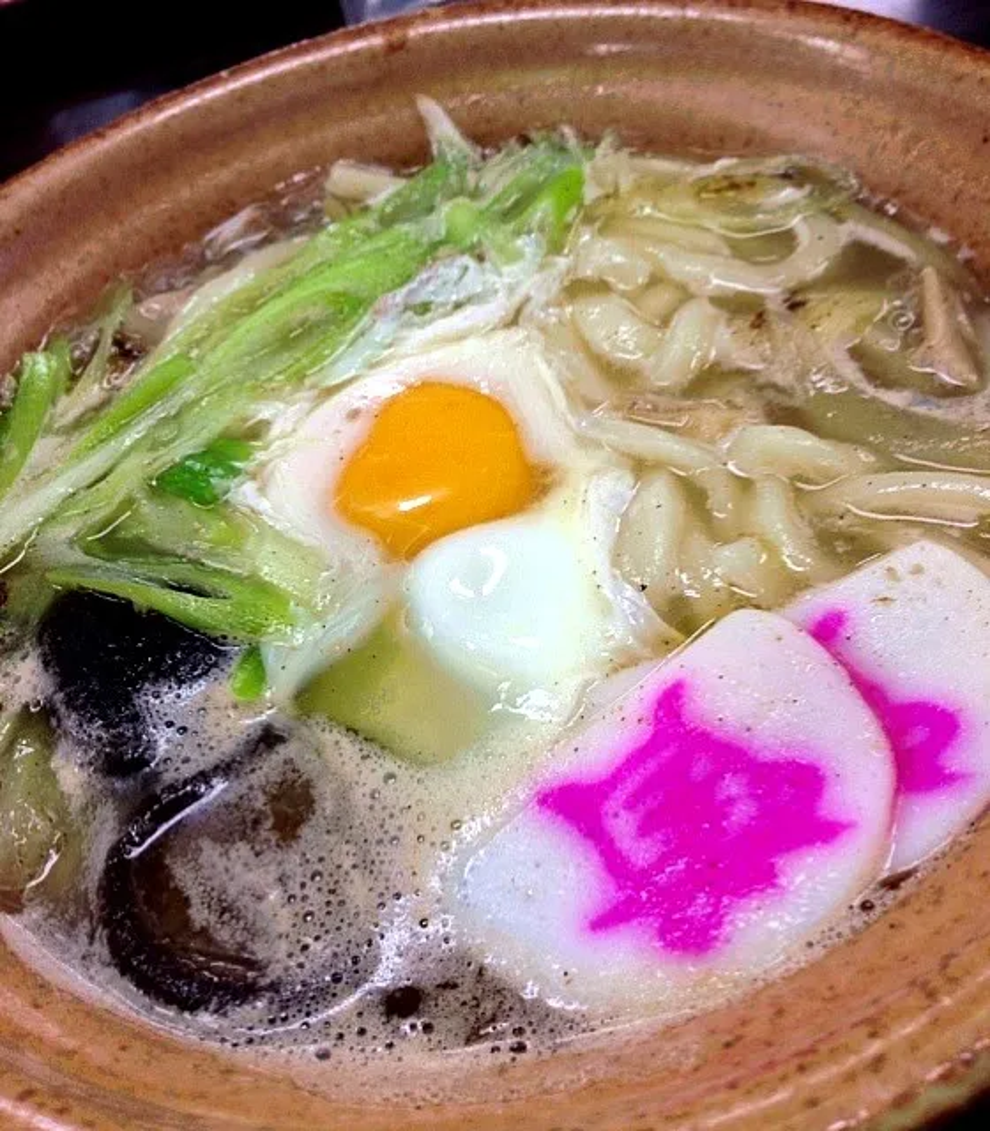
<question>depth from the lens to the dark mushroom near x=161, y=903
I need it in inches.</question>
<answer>10.8 inches</answer>
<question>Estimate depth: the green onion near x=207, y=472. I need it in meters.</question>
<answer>0.317 meters</answer>
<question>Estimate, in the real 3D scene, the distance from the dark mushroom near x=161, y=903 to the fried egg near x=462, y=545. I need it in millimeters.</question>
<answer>78 millimeters</answer>
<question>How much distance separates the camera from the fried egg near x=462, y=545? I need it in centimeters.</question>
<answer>30.0 centimeters</answer>
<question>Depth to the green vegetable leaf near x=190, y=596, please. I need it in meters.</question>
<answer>0.300 meters</answer>
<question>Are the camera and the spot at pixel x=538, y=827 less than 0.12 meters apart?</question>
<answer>nope</answer>
